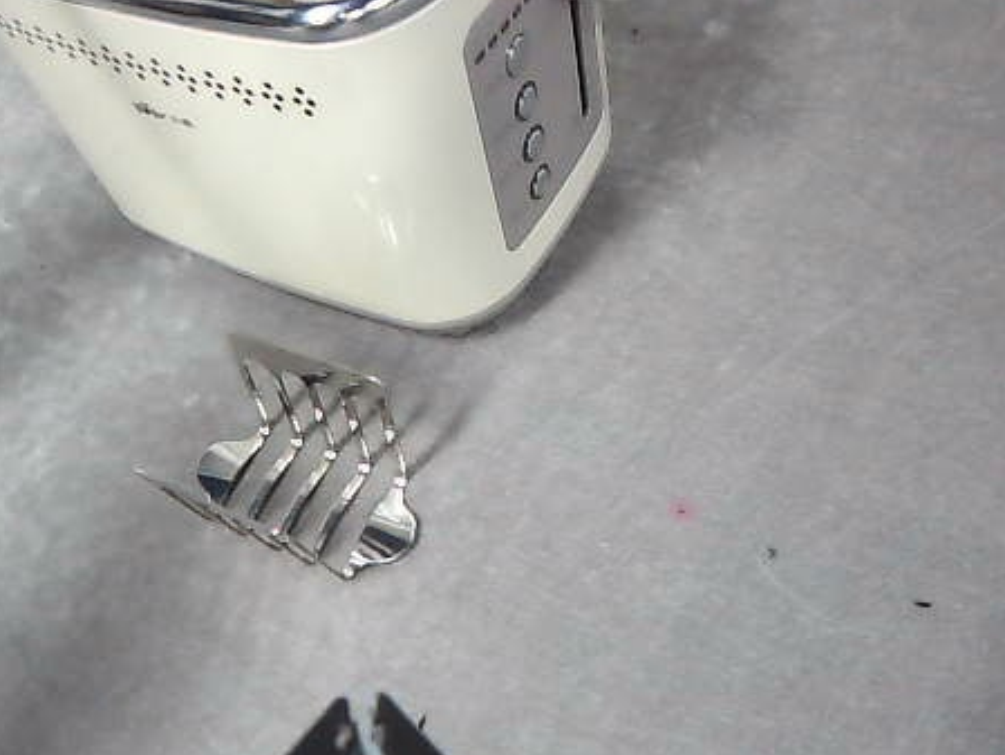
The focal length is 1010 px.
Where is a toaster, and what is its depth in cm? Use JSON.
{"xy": [381, 155], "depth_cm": 35.8}
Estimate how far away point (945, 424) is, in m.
0.386
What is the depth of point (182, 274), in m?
0.531
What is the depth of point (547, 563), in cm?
40.7
